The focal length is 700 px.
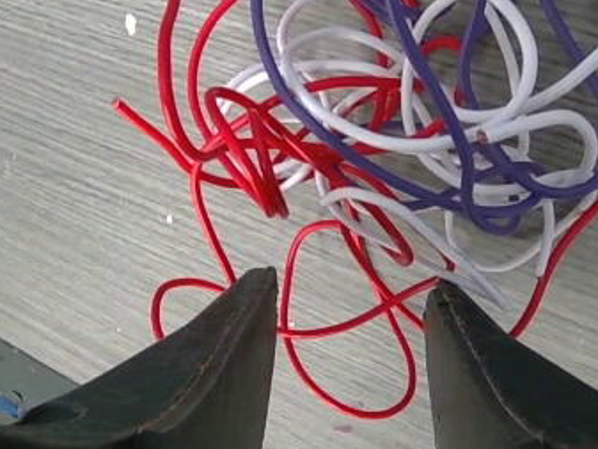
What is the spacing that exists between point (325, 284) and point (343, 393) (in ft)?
0.141

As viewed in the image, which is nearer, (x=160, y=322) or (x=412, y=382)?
(x=412, y=382)

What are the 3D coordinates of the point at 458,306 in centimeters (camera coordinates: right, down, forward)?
(2.8, 1.4, 12.0)

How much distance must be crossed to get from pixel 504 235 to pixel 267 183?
53 millimetres

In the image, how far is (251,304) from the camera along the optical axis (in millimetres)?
123

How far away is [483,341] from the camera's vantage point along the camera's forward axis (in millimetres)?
101

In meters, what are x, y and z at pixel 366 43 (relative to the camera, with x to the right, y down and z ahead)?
(0.013, -0.036, 0.137)

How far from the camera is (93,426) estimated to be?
70mm

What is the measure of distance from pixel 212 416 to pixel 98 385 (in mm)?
15

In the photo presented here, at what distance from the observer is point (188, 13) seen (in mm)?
168

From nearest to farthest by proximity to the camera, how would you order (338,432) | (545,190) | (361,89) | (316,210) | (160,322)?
1. (545,190)
2. (361,89)
3. (316,210)
4. (338,432)
5. (160,322)

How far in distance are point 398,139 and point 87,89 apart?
12.0 centimetres

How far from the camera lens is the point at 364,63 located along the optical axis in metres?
0.146

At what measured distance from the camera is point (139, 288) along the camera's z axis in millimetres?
251

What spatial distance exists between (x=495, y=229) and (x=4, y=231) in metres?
0.211

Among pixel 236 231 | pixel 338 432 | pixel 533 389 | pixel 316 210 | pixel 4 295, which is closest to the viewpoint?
pixel 533 389

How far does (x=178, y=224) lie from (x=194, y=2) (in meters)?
0.075

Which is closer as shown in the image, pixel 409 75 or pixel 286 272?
pixel 409 75

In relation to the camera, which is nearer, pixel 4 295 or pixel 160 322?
pixel 160 322

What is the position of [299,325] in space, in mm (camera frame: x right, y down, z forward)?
(0, 30, 211)

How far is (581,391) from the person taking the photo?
83 mm

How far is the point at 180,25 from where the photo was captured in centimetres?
17.2

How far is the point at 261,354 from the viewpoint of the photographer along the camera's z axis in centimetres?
12.8
